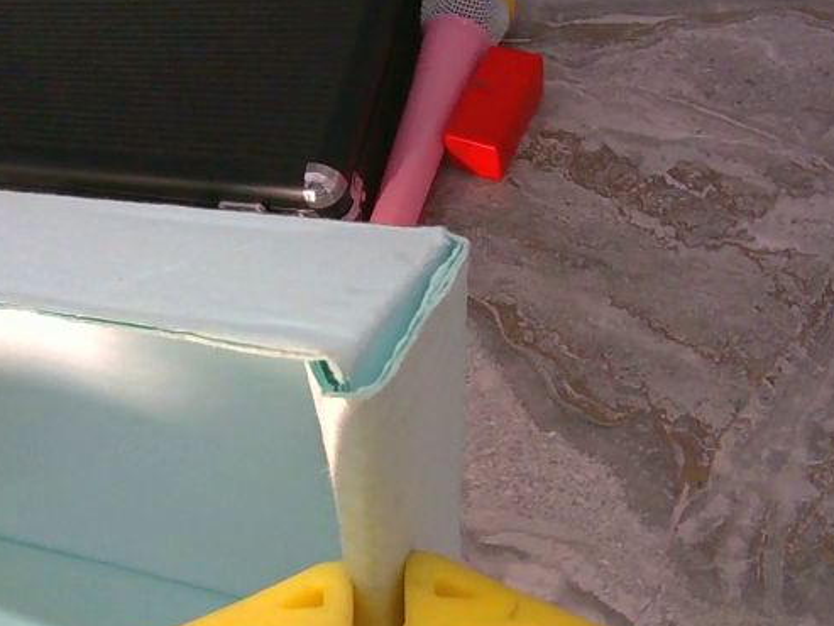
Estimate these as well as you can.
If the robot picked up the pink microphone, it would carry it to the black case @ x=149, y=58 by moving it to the left in the frame.
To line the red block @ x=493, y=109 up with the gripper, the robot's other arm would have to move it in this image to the left.
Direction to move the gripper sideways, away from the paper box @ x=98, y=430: right.
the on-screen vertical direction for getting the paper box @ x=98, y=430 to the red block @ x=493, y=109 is up
